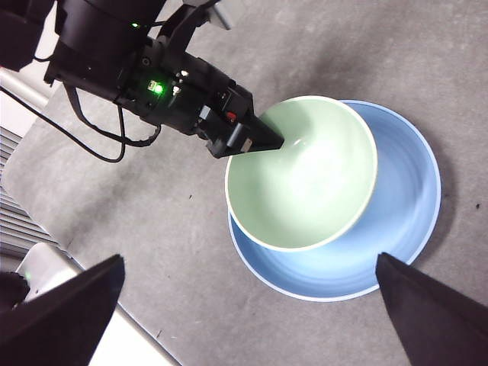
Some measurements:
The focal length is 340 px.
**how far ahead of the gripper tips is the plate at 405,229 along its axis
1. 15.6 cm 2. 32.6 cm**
1

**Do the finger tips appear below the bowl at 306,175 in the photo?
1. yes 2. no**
1

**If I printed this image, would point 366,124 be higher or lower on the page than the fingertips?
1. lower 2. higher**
2

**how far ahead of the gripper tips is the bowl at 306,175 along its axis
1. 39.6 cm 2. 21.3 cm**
2

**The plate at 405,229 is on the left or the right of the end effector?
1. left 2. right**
2

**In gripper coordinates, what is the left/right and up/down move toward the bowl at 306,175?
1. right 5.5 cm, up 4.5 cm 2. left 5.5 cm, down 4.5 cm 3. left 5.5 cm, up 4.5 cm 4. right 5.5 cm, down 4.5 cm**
4

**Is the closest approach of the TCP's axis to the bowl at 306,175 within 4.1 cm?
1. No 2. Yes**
1

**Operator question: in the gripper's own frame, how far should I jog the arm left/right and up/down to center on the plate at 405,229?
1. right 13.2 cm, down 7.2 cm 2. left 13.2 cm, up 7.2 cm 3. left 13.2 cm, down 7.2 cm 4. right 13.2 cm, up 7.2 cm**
1

